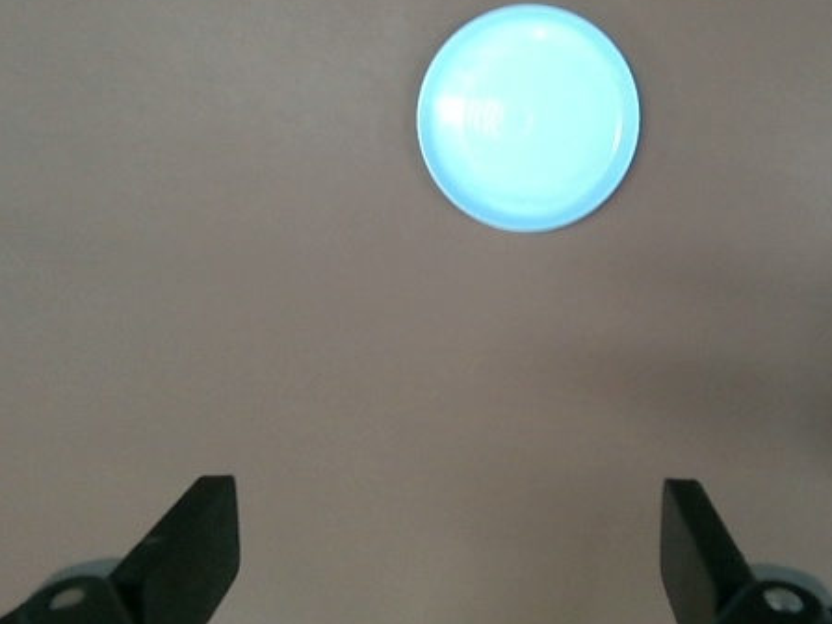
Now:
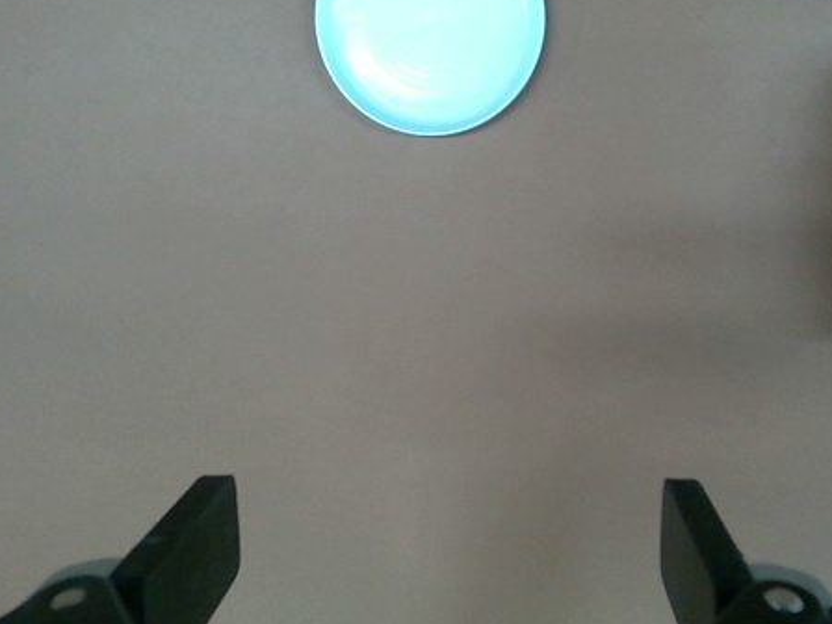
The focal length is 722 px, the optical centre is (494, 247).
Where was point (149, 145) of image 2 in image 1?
[243, 195]
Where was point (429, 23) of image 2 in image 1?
[526, 121]
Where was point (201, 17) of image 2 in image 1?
[311, 84]
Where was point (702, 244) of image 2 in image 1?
[759, 372]
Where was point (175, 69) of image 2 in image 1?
[279, 128]
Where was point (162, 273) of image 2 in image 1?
[234, 316]
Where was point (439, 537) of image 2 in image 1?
[454, 614]
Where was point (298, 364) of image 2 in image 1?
[346, 424]
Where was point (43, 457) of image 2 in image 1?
[93, 470]
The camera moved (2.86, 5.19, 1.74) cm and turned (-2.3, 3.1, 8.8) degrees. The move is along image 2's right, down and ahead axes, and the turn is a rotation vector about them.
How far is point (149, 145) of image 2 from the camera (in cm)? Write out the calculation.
In image 1: (243, 195)
Lens distortion: small
With the camera's turn undone = (243, 195) rotated by (2.3, -3.1, -8.8) degrees = (190, 208)
Parallax in y = 208 − 145 = 63 px
Pixels from centre = 208 − 247 = -39 px
Depth = (focal length × move down − pixels from centre × move ahead) / parallax = (722 × 5.19 − (-39) × 1.74) / 63 = (3747.18 − (-67.86)) / 63 = 3815.04 / 63 = 60.6 cm
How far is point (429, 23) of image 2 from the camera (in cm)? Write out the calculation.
In image 1: (526, 121)
Lens distortion: small
With the camera's turn undone = (526, 121) rotated by (2.3, -3.1, -8.8) degrees = (465, 91)
Parallax in y = 91 − 23 = 68 px
Pixels from centre = 91 − 247 = -156 px
Depth = (focal length × move down − pixels from centre × move ahead) / parallax = (722 × 5.19 − (-156) × 1.74) / 68 = (3747.18 − (-271.44)) / 68 = 4018.62 / 68 = 59.1 cm
